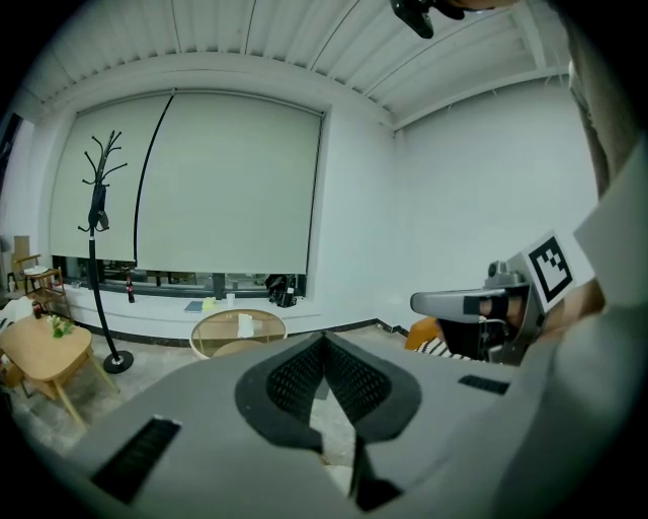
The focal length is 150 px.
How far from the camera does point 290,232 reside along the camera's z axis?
4.923 ft

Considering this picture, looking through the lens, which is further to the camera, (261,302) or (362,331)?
(362,331)

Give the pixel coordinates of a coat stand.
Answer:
[98, 202]

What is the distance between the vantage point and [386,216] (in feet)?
5.817

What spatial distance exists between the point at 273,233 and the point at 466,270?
1.828 metres

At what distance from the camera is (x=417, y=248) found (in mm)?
1552

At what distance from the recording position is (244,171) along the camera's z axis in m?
1.226

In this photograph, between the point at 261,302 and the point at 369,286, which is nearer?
the point at 261,302

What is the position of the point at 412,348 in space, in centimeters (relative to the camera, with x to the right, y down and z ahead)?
(63.4, 64.1, 91.0)

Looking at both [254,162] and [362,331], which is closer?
[254,162]

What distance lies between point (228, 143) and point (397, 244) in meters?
2.156

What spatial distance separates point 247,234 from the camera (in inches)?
52.23

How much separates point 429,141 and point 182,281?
3.273 metres

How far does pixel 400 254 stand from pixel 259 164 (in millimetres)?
1839

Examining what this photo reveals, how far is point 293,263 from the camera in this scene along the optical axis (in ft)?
5.092

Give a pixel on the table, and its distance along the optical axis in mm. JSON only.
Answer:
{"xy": [215, 327], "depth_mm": 892}

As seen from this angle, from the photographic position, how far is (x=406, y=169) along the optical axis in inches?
64.83

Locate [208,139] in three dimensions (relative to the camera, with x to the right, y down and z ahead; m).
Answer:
(-1.089, -1.123, 1.015)

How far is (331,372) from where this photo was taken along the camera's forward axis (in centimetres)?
9.2
